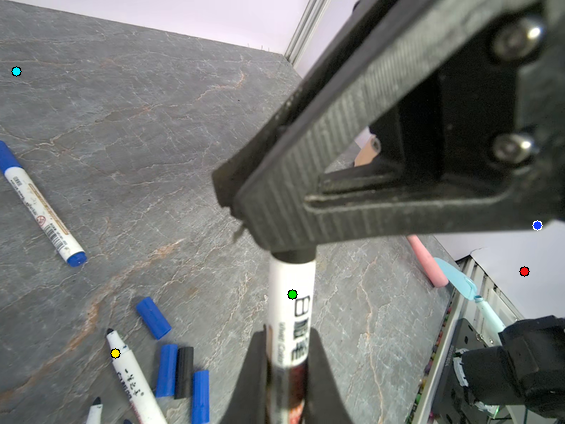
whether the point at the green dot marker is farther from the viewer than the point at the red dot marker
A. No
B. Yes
A. No
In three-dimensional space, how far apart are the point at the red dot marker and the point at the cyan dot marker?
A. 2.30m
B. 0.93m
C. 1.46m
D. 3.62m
B. 0.93m
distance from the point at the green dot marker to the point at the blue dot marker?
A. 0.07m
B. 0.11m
A. 0.07m
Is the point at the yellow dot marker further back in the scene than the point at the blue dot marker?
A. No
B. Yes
B. Yes
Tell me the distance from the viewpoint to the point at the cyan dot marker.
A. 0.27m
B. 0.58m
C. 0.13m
A. 0.27m
